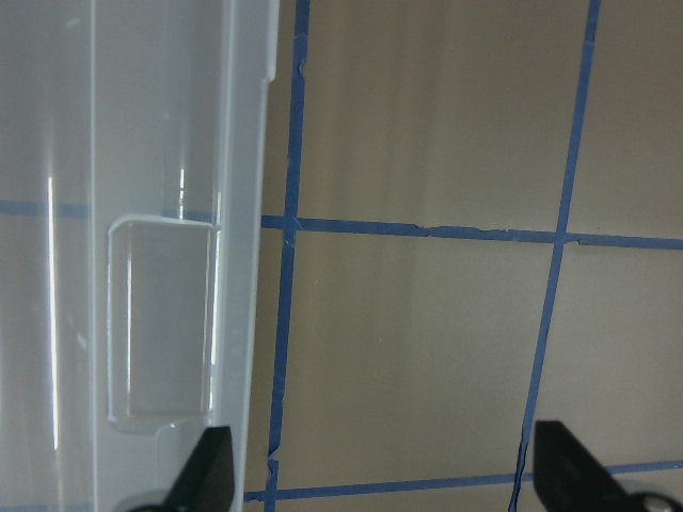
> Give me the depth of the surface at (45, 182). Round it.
34 cm
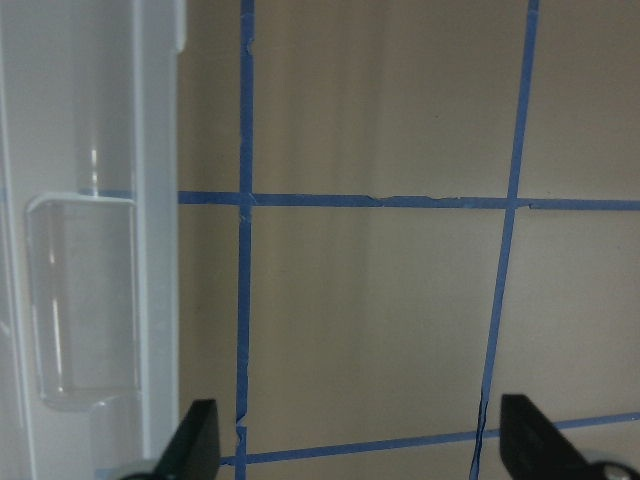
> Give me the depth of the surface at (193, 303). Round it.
38 cm
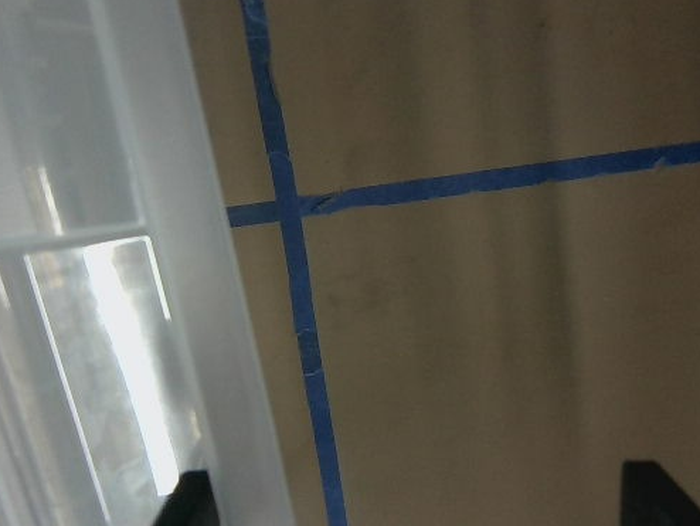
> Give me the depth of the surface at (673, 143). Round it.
30 cm
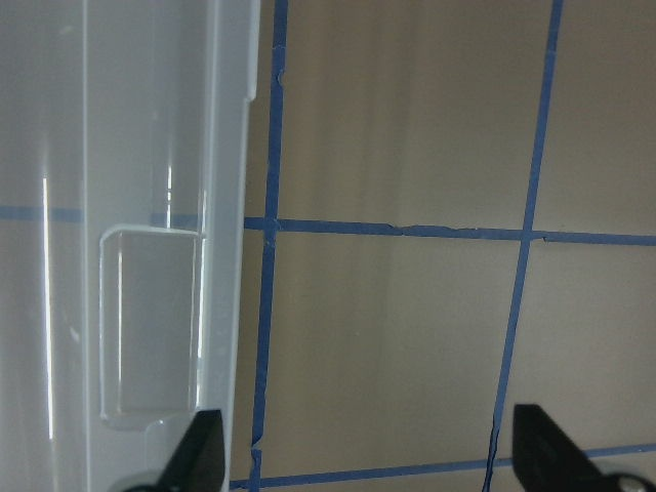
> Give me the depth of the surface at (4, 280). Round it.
35 cm
